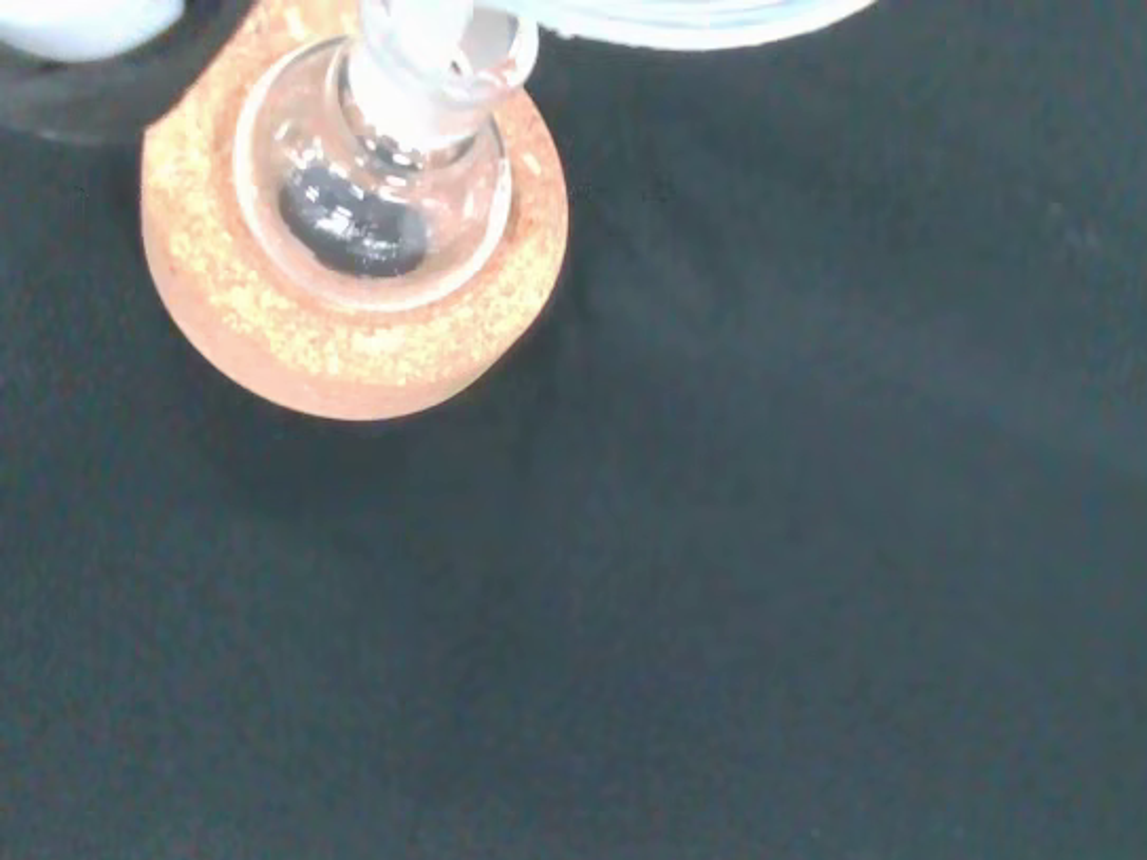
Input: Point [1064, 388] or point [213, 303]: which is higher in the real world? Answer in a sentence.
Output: Point [213, 303] is higher.
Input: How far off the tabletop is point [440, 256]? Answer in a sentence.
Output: It's 3.1 cm up.
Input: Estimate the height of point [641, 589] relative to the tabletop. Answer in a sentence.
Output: Its height is 0.0 cm.
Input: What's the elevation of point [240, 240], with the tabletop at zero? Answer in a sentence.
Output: Its height is 3.0 cm.
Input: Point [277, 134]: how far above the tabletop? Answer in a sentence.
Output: It's 3.7 cm up.
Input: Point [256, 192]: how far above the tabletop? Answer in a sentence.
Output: It's 3.1 cm up.
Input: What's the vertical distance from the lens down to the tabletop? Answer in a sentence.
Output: The camera is at 26.4 cm.
